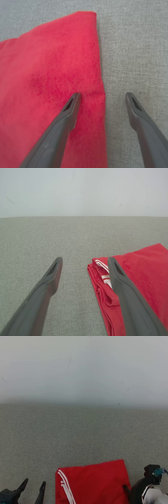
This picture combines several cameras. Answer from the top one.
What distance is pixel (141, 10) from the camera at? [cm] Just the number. 11.0
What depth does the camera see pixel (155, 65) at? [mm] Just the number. 94
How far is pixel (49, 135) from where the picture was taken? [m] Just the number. 0.069
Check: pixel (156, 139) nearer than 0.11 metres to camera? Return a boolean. true
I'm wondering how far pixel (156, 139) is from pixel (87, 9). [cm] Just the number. 15.1
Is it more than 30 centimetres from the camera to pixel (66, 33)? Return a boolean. false
